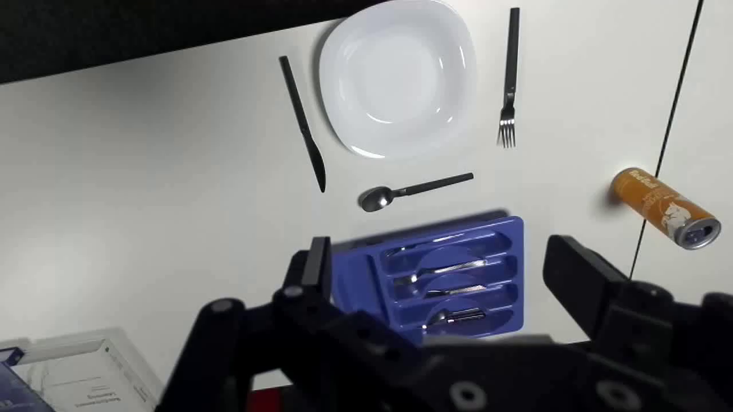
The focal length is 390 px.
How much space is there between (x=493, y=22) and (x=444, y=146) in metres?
0.186

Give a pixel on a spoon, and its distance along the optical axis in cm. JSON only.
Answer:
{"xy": [438, 184], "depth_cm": 65.5}

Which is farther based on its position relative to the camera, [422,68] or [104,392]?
[104,392]

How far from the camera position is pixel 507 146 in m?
0.626

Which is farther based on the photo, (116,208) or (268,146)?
(116,208)

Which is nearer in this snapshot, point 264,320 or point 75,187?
point 264,320

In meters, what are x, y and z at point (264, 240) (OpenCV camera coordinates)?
(-0.174, 0.063, 0.708)

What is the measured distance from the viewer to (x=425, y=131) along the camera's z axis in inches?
23.74

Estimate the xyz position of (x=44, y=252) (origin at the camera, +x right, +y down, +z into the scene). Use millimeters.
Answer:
(-568, 85, 705)

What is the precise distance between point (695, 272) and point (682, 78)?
42.4cm

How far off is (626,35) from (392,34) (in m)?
0.328

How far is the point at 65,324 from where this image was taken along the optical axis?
802 mm

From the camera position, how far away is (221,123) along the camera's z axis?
23.40 inches

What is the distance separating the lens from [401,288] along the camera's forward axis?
77.5 centimetres

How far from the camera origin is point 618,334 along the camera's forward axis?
93 mm

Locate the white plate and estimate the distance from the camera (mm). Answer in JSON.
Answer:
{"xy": [338, 68], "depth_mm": 543}

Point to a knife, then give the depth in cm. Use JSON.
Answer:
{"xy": [303, 122], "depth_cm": 59.6}

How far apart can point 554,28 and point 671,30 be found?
0.167 m

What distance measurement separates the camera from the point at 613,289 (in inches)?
4.68

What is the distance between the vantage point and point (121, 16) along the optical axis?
49.04 inches
